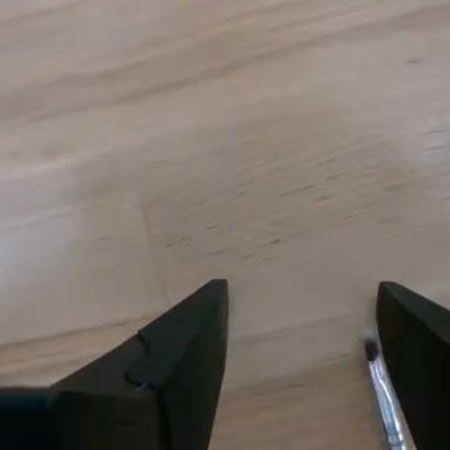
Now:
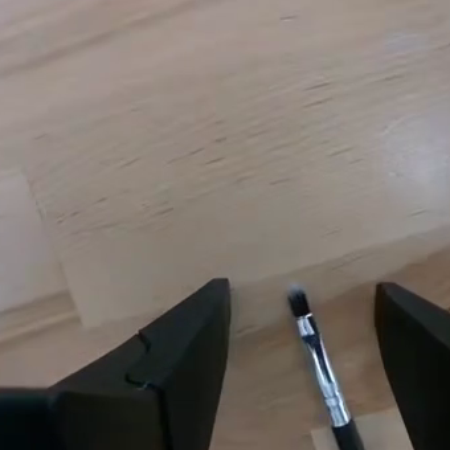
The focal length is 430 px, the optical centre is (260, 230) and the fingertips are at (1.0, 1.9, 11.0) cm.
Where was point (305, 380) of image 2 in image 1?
[375, 421]
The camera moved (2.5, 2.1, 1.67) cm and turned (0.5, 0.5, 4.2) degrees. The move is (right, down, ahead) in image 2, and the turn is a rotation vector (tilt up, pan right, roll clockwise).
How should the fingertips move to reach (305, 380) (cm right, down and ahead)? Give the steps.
Same point in image 1: (375, 421)
Lens distortion: small
With the camera's turn undone = (375, 421) rotated by (-0.5, -0.5, -4.2) degrees = (385, 416)
Disparity in x = 385 - 305 = 80 px
Pixels from centre = 385 - 260 = 125 px
Depth = (focal length * move right - pixels from centre * move ahead) / disparity = (430 * 2.5 - 125 * 1.67) / 80 = (1075 - 208.75) / 80 = 866.25 / 80 = 10.8 cm
Right of the camera = (x - centre x) * depth / focal length = (305 - 260) * 10.8 / 430 = 1.1 cm
Down from the camera = (y - centre y) * depth / focal length = (380 - 230) * 10.8 / 430 = 3.8 cm
From the fingertips = (right, down, depth) - fingertips = (1.1, 3.8, 10.8) - (1.0, 1.9, 11.0) = (0.1, 1.9, -0.2) cm
Between the fingers? maybe
